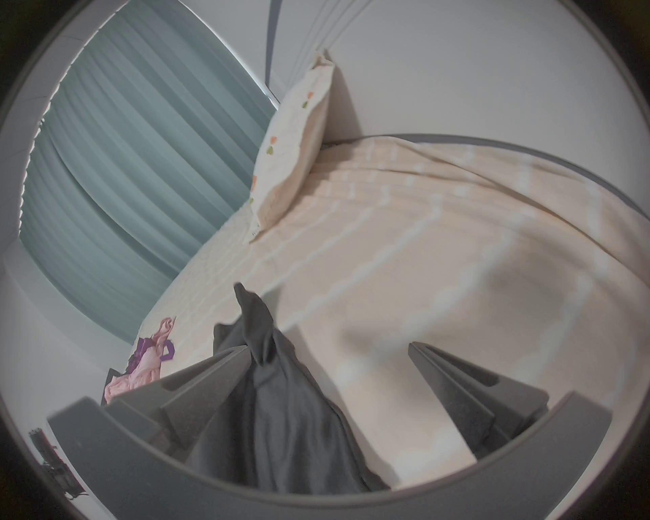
the surface at (x=415, y=356) range from camera: 8.1 cm.
the surface at (x=451, y=125) depth: 16.2 cm.
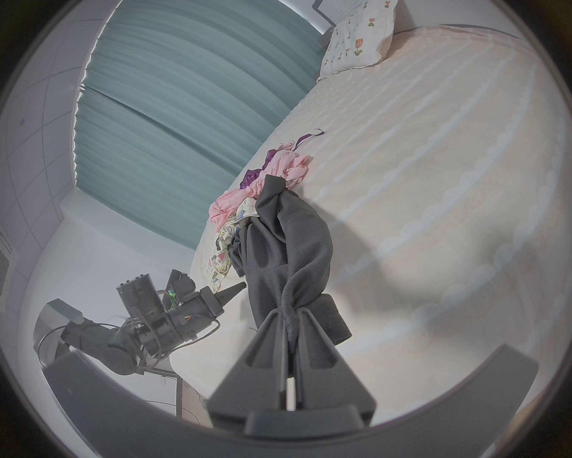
the surface at (x=340, y=297) range from camera: 16.3 cm.
the surface at (x=369, y=230) depth: 17.2 cm.
